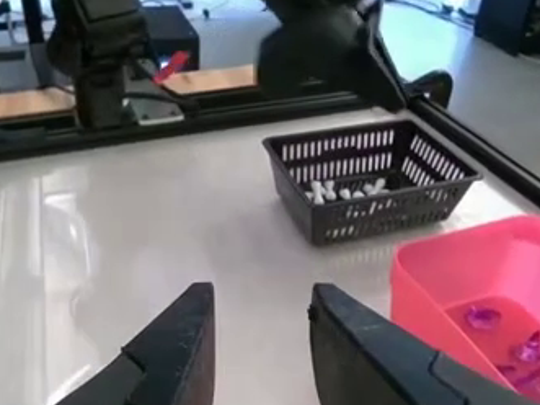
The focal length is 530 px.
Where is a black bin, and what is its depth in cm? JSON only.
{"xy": [387, 151], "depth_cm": 51.3}
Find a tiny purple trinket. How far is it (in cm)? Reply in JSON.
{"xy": [529, 351], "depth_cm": 34.4}
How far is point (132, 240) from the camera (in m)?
0.445
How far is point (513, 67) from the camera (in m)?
3.012
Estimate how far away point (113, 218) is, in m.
0.471
